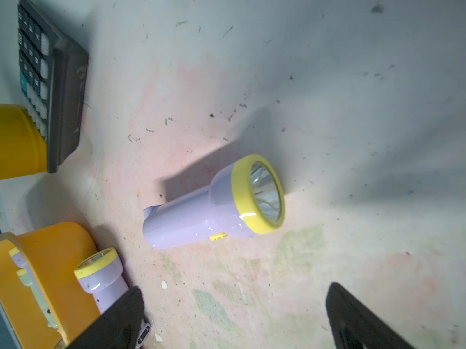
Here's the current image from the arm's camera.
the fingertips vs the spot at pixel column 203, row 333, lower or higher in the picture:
Higher.
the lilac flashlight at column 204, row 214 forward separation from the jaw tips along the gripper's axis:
47 mm.
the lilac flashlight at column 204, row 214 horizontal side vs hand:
Left.
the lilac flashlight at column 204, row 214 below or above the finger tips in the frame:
Above.
